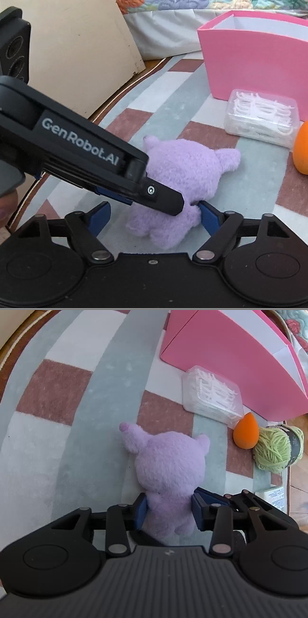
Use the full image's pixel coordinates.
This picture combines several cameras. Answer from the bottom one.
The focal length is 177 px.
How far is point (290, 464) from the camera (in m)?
0.253
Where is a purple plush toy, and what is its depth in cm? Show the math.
Position in the image: (168, 461)
Endpoints: (149, 534), (165, 432)
Size in the image = sqrt((165 - 149)^2 + (534 - 432)^2) = 103 px
Real size ≈ 9.0 cm
Distance from the camera = focal length * real size / size in the image = 177 * 9.0 / 103 = 15.5 cm
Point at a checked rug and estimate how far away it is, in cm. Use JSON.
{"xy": [55, 388], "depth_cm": 14.4}
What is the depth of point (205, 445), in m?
0.176
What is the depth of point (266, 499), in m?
0.242
